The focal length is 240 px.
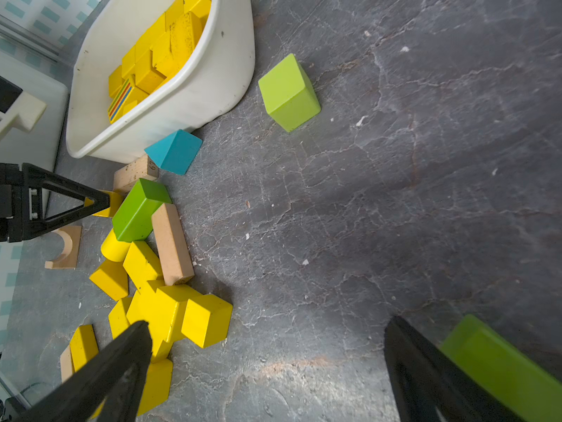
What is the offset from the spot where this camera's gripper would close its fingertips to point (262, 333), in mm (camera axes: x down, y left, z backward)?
(35, 7, -77)

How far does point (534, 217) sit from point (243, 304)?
0.173m

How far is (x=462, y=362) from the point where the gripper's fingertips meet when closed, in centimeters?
7.6

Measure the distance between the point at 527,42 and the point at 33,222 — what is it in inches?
14.71

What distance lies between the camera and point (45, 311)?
371mm

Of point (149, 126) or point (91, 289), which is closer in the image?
point (149, 126)

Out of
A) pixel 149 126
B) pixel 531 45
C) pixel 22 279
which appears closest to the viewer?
pixel 531 45

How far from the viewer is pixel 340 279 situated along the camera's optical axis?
0.501ft

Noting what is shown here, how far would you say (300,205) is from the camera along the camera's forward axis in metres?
0.173

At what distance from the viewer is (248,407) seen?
171mm

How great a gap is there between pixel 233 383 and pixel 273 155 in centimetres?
16.6

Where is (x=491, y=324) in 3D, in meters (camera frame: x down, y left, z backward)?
(0.049, -0.097, -0.118)

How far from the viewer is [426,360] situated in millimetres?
78

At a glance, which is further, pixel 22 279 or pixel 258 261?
pixel 22 279

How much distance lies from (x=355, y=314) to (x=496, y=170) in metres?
0.101

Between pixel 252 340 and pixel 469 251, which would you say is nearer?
pixel 469 251

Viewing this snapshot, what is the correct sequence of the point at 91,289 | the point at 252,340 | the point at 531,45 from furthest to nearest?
1. the point at 91,289
2. the point at 252,340
3. the point at 531,45

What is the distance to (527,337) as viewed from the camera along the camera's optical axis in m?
0.113

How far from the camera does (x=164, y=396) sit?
20.5 cm

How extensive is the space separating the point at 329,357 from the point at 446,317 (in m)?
0.068

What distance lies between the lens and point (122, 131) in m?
0.206

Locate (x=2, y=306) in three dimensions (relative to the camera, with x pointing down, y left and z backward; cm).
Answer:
(20.6, 64.3, -50.5)

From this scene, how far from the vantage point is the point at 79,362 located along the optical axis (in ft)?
0.866

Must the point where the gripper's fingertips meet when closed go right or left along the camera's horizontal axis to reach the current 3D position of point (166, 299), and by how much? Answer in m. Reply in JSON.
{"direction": "left", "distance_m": 0.087}

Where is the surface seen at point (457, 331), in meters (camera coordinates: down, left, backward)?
(0.051, -0.080, -0.116)

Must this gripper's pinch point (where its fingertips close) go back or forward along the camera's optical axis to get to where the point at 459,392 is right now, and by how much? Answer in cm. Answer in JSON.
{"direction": "back", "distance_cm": 3.0}
